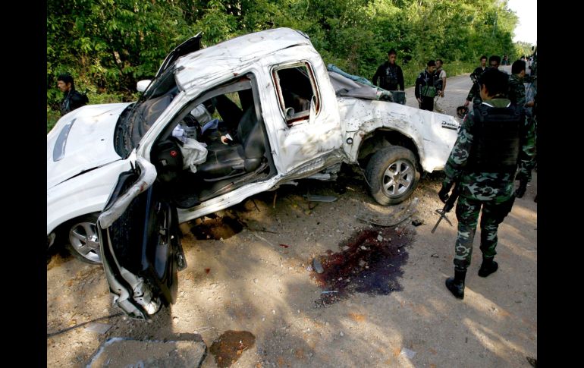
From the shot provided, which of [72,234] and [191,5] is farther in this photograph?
[191,5]

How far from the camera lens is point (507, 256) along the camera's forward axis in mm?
3521

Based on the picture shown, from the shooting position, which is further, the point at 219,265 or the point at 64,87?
the point at 64,87

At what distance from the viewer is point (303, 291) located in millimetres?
3240

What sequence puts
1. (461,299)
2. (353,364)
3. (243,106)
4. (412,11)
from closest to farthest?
(353,364), (461,299), (243,106), (412,11)

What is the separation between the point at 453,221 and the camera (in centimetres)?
412

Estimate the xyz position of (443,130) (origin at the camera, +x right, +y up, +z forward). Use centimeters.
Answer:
(197, 70, 442)

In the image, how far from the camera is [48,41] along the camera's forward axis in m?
7.28

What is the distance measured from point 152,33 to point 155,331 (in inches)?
280

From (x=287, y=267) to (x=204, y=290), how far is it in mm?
864

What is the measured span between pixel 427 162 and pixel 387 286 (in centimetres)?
182

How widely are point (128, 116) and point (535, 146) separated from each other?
3972 mm

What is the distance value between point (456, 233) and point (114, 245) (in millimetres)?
3506

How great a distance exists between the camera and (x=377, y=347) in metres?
2.63

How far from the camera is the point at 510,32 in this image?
37812 mm

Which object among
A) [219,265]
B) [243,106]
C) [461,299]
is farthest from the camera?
[243,106]

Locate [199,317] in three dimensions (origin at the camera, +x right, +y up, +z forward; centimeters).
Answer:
(-82, -119, 302)

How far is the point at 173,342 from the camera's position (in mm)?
2723

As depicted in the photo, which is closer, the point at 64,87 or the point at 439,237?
the point at 439,237

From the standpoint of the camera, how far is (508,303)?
9.77 feet

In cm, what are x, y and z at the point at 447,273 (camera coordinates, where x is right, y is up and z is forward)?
(154, -88, 335)

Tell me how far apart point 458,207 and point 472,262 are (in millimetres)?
855

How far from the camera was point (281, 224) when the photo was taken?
4219 millimetres
